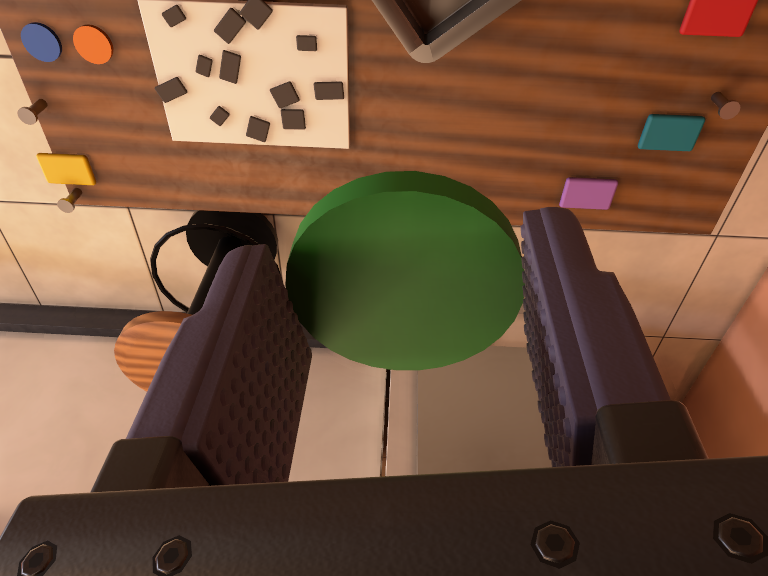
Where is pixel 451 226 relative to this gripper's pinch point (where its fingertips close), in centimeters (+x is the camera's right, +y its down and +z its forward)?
(0.9, -1.4, -1.4)

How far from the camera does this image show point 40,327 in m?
2.39

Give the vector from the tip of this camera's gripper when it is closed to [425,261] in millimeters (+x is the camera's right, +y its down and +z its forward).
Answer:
(4, -7, -8)

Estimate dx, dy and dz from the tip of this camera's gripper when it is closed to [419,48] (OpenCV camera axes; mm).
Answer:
(45, -339, 651)

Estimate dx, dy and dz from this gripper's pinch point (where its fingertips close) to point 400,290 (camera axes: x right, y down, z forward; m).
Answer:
(-0.001, 0.000, -0.002)

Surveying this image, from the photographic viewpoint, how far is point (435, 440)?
1860 millimetres

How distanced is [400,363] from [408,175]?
2.10 inches

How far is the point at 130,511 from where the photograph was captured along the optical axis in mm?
70

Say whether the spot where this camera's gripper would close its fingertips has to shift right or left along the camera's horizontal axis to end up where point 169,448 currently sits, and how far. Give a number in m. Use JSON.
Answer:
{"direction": "left", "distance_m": 0.037}

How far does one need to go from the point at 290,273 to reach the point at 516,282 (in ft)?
0.17

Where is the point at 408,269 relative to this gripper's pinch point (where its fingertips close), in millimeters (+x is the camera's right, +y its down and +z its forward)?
(1, -5, -6)

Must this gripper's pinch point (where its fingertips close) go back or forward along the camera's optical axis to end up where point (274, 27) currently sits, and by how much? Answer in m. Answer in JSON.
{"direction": "forward", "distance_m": 0.674}

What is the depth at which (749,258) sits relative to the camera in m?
2.11

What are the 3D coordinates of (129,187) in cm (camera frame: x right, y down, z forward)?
(-46.9, -18.5, 102.0)

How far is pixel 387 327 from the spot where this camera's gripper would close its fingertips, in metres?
0.01

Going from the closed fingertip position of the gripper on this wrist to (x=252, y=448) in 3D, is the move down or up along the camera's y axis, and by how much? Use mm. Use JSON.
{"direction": "down", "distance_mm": 29}

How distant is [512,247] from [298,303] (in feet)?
0.17

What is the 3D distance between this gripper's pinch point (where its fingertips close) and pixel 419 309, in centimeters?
0.6

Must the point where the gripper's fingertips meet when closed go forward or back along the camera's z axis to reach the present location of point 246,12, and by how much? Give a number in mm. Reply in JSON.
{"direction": "forward", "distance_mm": 657}

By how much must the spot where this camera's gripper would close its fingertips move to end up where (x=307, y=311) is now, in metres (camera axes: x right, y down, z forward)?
(-0.024, 0.005, 0.004)
